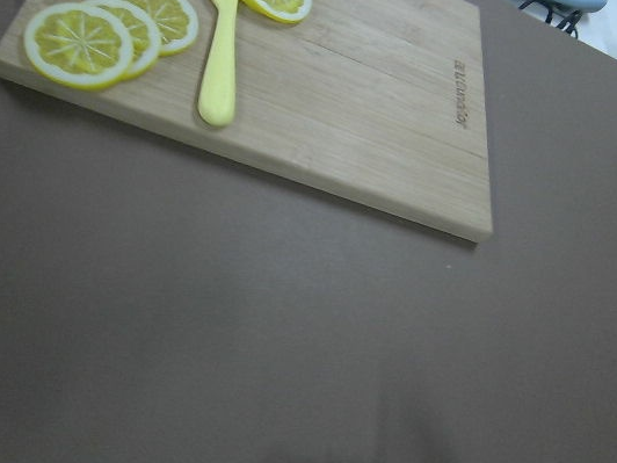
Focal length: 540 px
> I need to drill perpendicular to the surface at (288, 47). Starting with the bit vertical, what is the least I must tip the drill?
~0 degrees.
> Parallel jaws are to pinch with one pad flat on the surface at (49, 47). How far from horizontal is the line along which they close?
~85 degrees.
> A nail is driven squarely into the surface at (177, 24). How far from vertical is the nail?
~2 degrees.
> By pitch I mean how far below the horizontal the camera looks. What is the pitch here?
~57 degrees.
